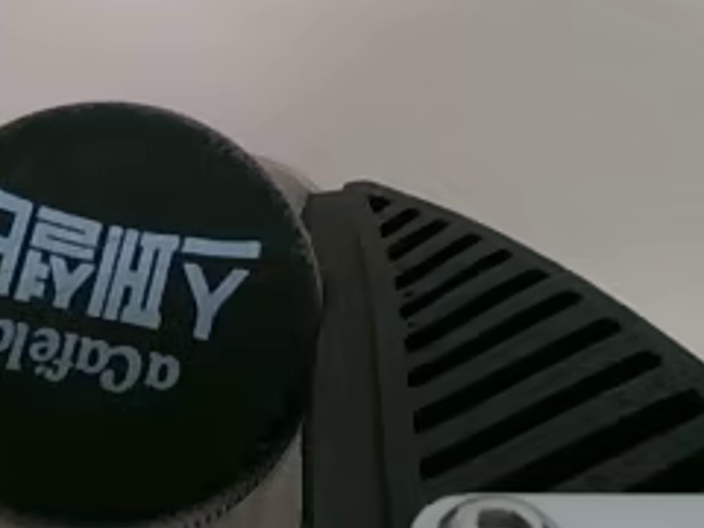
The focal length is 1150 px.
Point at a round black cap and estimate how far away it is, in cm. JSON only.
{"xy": [101, 288], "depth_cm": 10.1}
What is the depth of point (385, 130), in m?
0.288
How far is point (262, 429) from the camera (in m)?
0.098
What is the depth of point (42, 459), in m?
0.097
